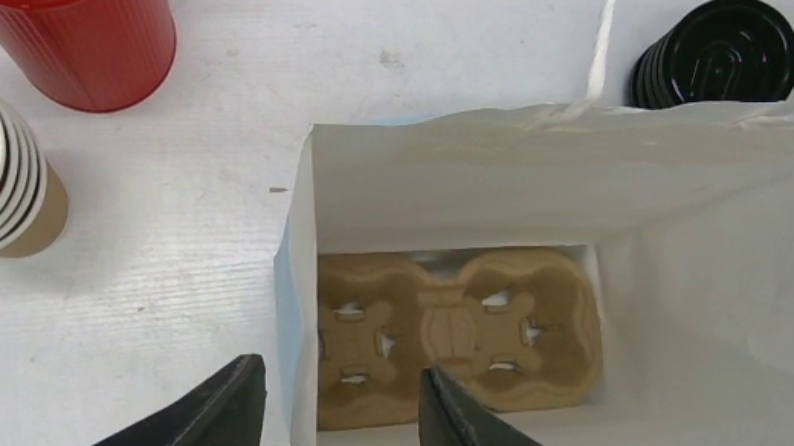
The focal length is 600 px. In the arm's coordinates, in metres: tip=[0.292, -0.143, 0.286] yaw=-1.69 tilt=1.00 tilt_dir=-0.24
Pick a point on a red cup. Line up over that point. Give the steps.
Red cup: pixel (66, 8)
Where the gripper would land: (281, 367)
Gap right in the image ≈ -0.114 m
Gap up in the image ≈ 0.168 m
Image right, in the arm's axes = (cos(yaw), sin(yaw)) = (cos(-1.69), sin(-1.69)) = (-0.119, -0.993)
Image up, in the arm's axes = (-sin(yaw), cos(yaw)) = (0.993, -0.119)
Move = gap right · image right + gap up · image up = -0.114 · (-0.119, -0.993) + 0.168 · (0.993, -0.119) = (0.180, 0.093) m
Goal = tip + move = (0.292, -0.143) + (0.180, 0.093) = (0.472, -0.050) m
Length of the move = √(0.180² + 0.093²) = 0.203 m
Lined up before moving (within 0.02 m)? 0.203 ≥ 0.02, so no
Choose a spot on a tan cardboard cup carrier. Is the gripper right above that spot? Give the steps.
Tan cardboard cup carrier: pixel (455, 332)
Where the gripper would land: (281, 367)
Gap right in the image ≈ 0.111 m
Gap up in the image ≈ 0.024 m
Image right, in the arm's axes = (cos(yaw), sin(yaw)) = (cos(-1.69), sin(-1.69)) = (-0.119, -0.993)
Image up, in the arm's axes = (-sin(yaw), cos(yaw)) = (0.993, -0.119)
Move = gap right · image right + gap up · image up = 0.111 · (-0.119, -0.993) + 0.024 · (0.993, -0.119) = (0.011, -0.113) m
Goal = tip + move = (0.292, -0.143) + (0.011, -0.113) = (0.303, -0.256) m
Length of the move = √(0.011² + (-0.113)²) = 0.114 m
Lined up (within 0.02 m)? 0.114 ≥ 0.02, so no
